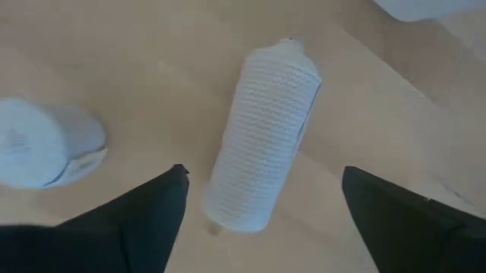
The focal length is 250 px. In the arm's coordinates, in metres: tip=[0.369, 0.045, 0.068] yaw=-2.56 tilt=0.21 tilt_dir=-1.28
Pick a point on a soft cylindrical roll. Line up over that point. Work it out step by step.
Soft cylindrical roll: pixel (53, 137)
Where the gripper would land: (255, 156)
Offset right in the picture ~ -0.104 m
Offset up in the picture ~ 0.016 m
Picture right, in the arm's axes = (cos(yaw), sin(yaw)) = (cos(-2.56), sin(-2.56)) = (-0.836, -0.549)
Picture up, in the arm's axes = (-sin(yaw), cos(yaw)) = (0.549, -0.836)
Move = offset right * picture right + offset up * picture up = -0.104 * (-0.836, -0.549) + 0.016 * (0.549, -0.836) = (0.096, 0.044) m
Target = tip + move = (0.369, 0.045) + (0.096, 0.044) = (0.465, 0.089) m
Length of the move = sqrt(0.096**2 + 0.044**2) = 0.106 m
Lined up before the move (within 0.02 m)? 0.106 >= 0.02, so no
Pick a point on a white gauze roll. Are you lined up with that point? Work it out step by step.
White gauze roll: pixel (279, 83)
Where the gripper would land: (255, 156)
Offset right in the picture ~ 0.014 m
Offset up in the picture ~ 0.043 m
Picture right, in the arm's axes = (cos(yaw), sin(yaw)) = (cos(-2.56), sin(-2.56)) = (-0.836, -0.549)
Picture up, in the arm's axes = (-sin(yaw), cos(yaw)) = (0.549, -0.836)
Move = offset right * picture right + offset up * picture up = 0.014 * (-0.836, -0.549) + 0.043 * (0.549, -0.836) = (0.012, -0.044) m
Target = tip + move = (0.369, 0.045) + (0.012, -0.044) = (0.381, 0.001) m
Length of the move = sqrt(0.012**2 + (-0.044)**2) = 0.046 m
Lined up (within 0.02 m)? 0.046 >= 0.02, so no
